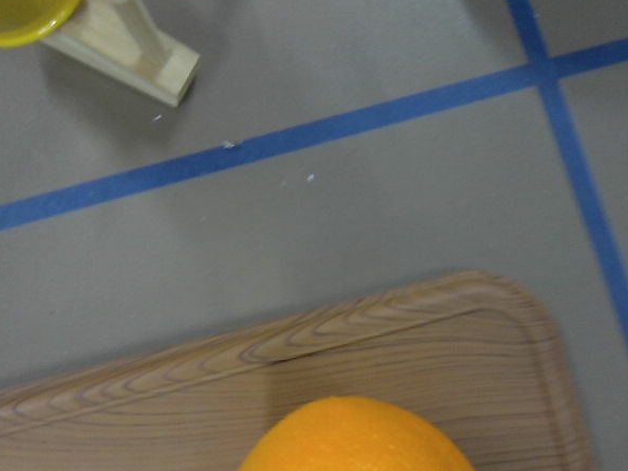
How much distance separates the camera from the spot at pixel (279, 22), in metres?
0.213 m.

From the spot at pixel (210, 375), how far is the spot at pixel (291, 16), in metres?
0.151 m.

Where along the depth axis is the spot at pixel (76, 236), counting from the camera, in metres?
0.197 m.

